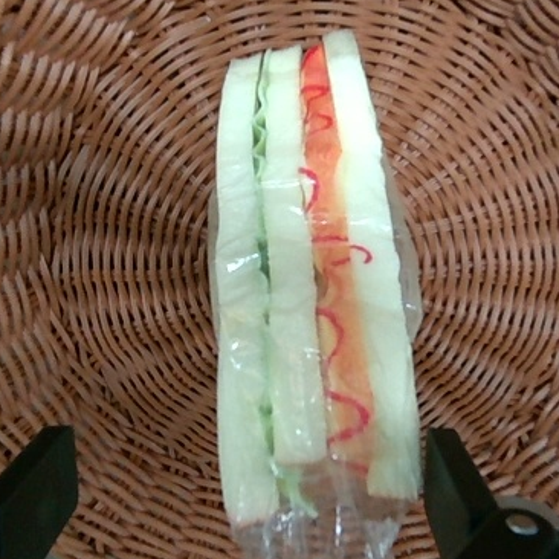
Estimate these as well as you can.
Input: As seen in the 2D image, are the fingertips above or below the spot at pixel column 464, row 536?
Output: above
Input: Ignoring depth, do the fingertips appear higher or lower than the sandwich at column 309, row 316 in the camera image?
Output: lower
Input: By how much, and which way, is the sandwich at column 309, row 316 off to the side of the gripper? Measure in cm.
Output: right: 1.5
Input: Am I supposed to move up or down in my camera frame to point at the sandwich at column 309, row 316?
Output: up
